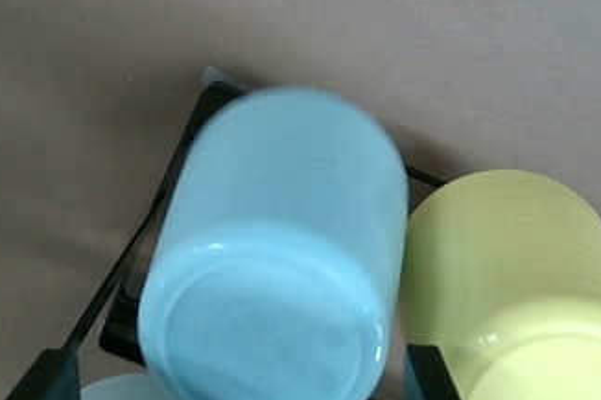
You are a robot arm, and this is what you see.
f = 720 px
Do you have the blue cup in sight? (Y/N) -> Y
